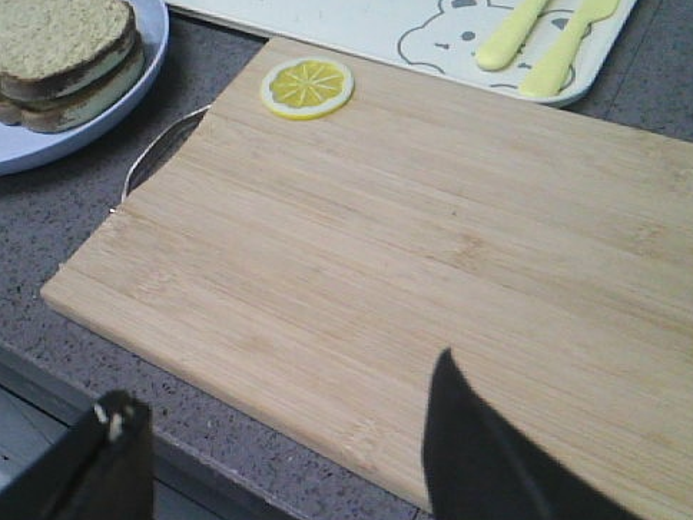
The lemon slice lies to the gripper's right.
Measured against the claw, the bread at (26, 25) lies left.
The forward distance from the fingertips along the approach axis to the lemon slice is thirty-five centimetres.
